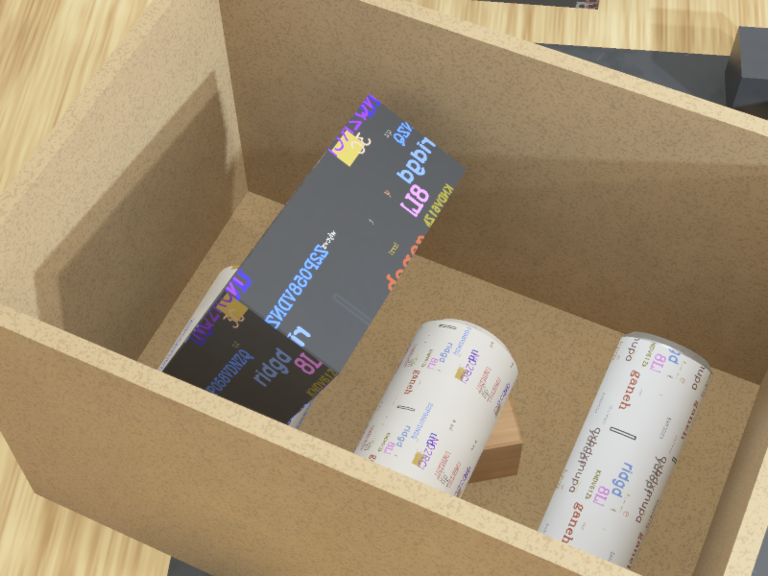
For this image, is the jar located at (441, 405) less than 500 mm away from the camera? No
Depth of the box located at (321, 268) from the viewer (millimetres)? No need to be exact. 654 mm
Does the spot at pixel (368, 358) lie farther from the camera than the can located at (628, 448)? Yes
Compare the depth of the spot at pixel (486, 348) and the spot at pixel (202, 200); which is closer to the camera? The spot at pixel (486, 348)
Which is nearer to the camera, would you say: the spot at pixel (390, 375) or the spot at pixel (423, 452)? The spot at pixel (423, 452)
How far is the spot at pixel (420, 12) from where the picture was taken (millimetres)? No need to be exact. 699 mm
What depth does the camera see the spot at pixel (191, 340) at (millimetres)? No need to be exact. 665 mm
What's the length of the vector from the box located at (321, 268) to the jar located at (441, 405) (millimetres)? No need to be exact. 103 mm
